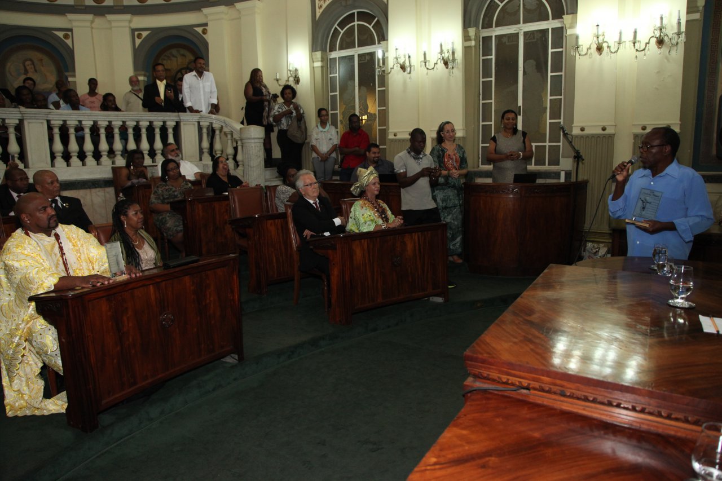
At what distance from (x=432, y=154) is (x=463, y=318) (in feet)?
6.29

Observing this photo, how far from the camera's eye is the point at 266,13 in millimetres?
10211

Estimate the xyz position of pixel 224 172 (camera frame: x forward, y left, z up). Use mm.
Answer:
(6418, 1648, 815)

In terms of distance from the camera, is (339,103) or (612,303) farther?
(339,103)

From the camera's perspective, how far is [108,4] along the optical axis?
444 inches

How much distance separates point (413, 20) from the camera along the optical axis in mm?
8461

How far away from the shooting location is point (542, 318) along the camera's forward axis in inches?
78.3

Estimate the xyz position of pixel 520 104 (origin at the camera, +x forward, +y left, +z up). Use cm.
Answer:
(798, -239, 204)

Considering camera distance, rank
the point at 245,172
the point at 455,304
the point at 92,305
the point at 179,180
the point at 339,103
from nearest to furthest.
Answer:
the point at 92,305, the point at 455,304, the point at 179,180, the point at 245,172, the point at 339,103

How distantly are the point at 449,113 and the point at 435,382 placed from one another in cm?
563

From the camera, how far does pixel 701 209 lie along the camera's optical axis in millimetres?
3291

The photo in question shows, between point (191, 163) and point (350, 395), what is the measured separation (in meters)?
5.37

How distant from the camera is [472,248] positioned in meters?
6.05

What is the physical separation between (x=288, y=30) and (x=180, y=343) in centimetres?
819

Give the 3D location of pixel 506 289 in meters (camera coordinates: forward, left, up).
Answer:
(5.42, -1.48, -0.50)

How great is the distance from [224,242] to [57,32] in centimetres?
837

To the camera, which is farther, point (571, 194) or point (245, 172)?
point (245, 172)

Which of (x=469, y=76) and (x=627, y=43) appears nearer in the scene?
(x=627, y=43)

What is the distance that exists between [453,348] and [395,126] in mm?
5500

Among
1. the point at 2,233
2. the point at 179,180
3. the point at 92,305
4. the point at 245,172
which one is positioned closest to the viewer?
the point at 92,305

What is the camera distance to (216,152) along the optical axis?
824cm

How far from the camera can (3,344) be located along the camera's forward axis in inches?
117

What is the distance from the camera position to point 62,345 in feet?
8.96
